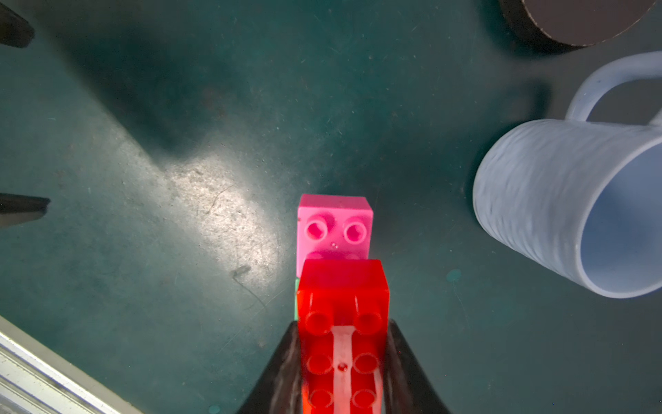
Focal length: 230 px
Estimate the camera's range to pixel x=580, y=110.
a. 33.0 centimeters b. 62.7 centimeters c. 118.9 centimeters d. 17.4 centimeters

d

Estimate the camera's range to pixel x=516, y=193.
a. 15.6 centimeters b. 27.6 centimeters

a

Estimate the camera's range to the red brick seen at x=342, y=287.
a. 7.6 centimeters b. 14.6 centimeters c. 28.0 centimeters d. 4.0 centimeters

a

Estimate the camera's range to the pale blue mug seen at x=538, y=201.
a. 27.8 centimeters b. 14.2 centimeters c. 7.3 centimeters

b

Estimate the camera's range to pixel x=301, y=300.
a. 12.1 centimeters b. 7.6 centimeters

b

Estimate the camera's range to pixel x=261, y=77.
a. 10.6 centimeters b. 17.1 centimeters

b

